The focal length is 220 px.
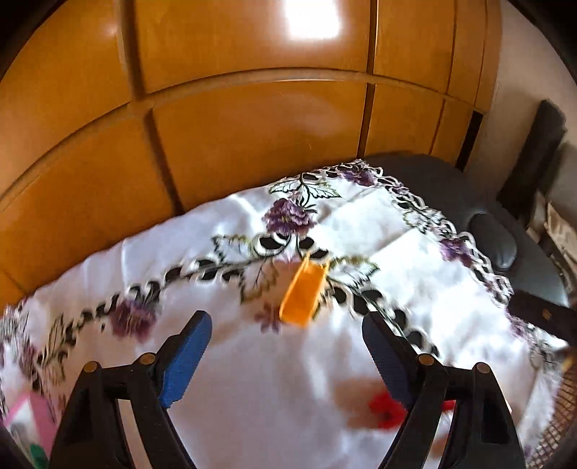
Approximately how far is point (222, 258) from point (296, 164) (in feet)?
0.774

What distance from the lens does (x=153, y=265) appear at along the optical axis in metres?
0.216

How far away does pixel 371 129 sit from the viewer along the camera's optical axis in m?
0.393

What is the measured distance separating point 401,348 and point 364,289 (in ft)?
0.425

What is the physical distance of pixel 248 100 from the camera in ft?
0.822

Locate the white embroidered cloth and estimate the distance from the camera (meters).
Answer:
(252,389), 0.144 meters

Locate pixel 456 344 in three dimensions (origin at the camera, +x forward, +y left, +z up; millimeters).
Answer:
(156, -166, -91)

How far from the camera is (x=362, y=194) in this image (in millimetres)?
293

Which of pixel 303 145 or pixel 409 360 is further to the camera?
pixel 303 145

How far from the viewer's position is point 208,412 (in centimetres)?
12.8

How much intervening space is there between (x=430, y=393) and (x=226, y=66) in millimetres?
342

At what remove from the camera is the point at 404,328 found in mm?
174

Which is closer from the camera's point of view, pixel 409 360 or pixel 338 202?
pixel 409 360

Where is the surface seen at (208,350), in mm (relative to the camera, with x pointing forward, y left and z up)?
(163, 64, -81)

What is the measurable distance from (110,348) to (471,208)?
56.8cm

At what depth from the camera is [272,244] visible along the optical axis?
0.234m

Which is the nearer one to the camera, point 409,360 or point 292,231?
point 409,360

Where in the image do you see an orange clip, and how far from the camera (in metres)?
(302, 294), 0.186 metres

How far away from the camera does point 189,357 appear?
0.080 metres
